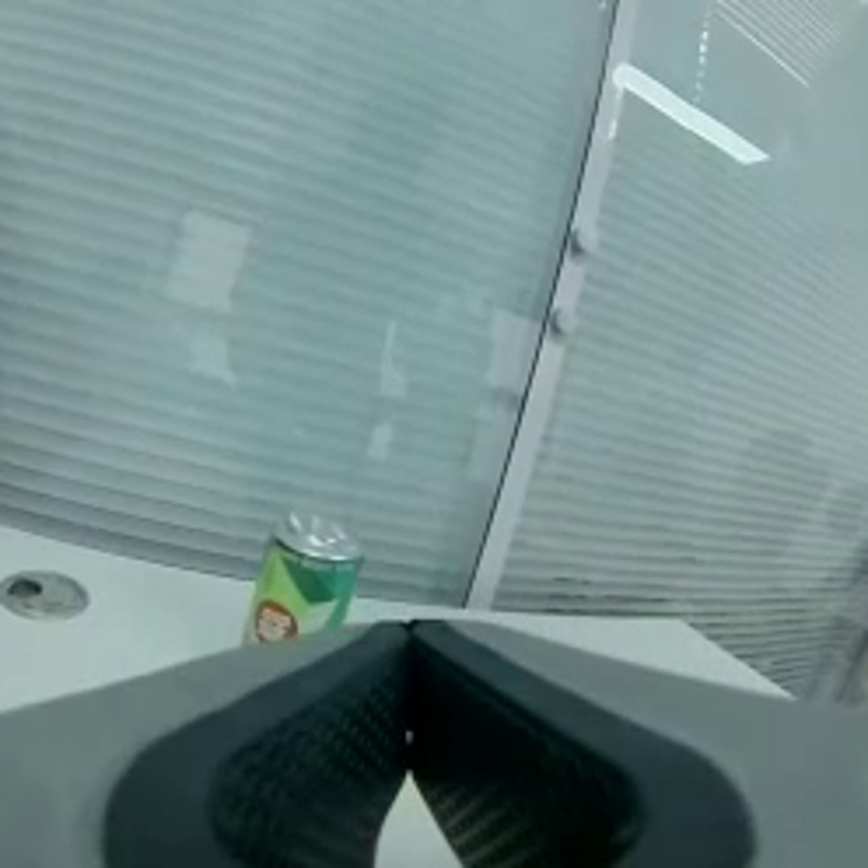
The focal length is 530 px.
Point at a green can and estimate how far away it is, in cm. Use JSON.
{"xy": [309, 579], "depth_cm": 31.2}
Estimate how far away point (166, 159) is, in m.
0.459
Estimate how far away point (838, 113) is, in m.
0.732
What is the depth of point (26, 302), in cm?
43.5
